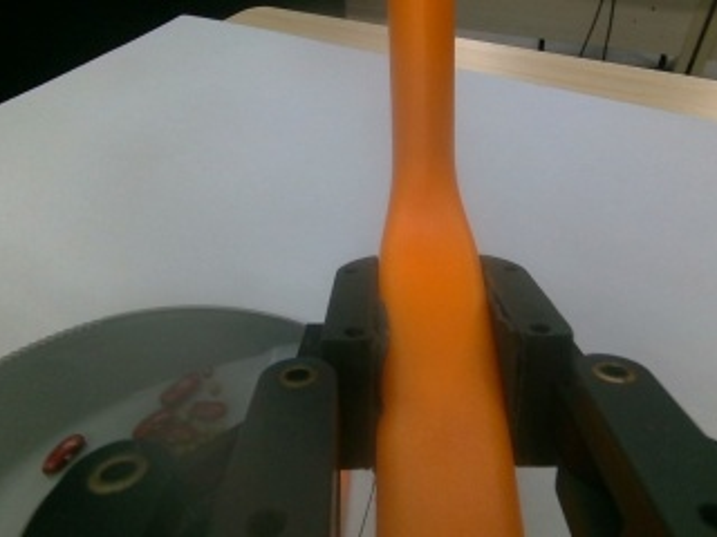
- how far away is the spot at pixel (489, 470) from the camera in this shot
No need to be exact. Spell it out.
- Seven centimetres.
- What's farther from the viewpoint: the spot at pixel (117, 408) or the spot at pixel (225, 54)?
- The spot at pixel (225, 54).
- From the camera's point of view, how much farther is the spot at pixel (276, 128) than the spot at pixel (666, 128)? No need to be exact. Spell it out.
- Six centimetres.
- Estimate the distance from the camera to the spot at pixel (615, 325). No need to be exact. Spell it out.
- Twenty centimetres.
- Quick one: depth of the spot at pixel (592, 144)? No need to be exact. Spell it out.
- Twenty-nine centimetres.
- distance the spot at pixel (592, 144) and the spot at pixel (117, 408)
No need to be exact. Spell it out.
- Twenty-nine centimetres.
